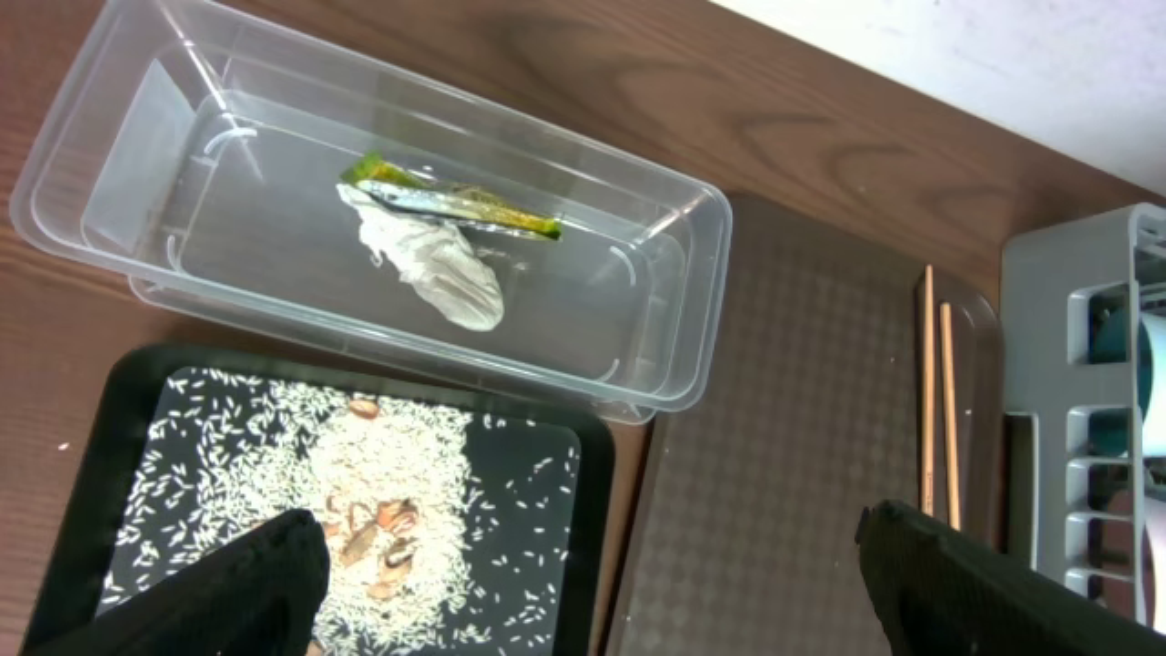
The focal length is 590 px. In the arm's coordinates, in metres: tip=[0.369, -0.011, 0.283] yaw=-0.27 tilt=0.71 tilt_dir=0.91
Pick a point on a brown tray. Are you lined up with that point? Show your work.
Brown tray: at (791, 449)
Going straight down, the gripper lands at: (438, 467)
Gap right in the picture ~ 0.254 m
Gap up in the picture ~ 0.013 m
Picture right, in the arm's axes = (cos(yaw), sin(yaw)) = (cos(-0.27), sin(-0.27)) = (0.964, -0.267)
Picture up, in the arm's axes = (-sin(yaw), cos(yaw)) = (0.267, 0.964)
Move = gap right * picture right + gap up * picture up = 0.254 * (0.964, -0.267) + 0.013 * (0.267, 0.964) = (0.248, -0.055) m
Goal = tip + move = (0.369, -0.011) + (0.248, -0.055) = (0.617, -0.066) m
Length of the move = sqrt(0.248**2 + (-0.055)**2) = 0.254 m
Lined up (within 0.02 m)? 0.254 >= 0.02, so no
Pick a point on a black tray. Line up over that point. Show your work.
Black tray: at (95, 512)
Going straight down, the gripper lands at: (438, 467)
Gap right in the picture ~ -0.173 m
Gap up in the picture ~ -0.023 m
Picture right, in the arm's axes = (cos(yaw), sin(yaw)) = (cos(-0.27), sin(-0.27)) = (0.964, -0.267)
Picture up, in the arm's axes = (-sin(yaw), cos(yaw)) = (0.267, 0.964)
Move = gap right * picture right + gap up * picture up = -0.173 * (0.964, -0.267) + (-0.023) * (0.267, 0.964) = (-0.173, 0.024) m
Goal = tip + move = (0.369, -0.011) + (-0.173, 0.024) = (0.196, 0.013) m
Length of the move = sqrt((-0.173)**2 + 0.024**2) = 0.175 m
Lined up before moving (within 0.02 m)? 0.175 >= 0.02, so no
